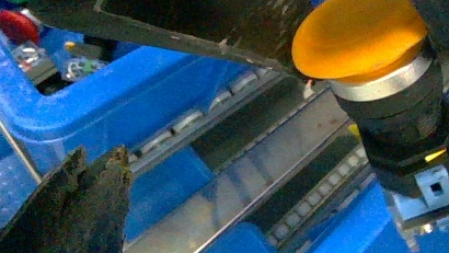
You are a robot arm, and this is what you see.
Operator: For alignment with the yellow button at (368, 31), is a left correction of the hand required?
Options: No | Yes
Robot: No
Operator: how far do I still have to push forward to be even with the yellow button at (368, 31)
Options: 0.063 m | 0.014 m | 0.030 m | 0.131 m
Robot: 0.030 m
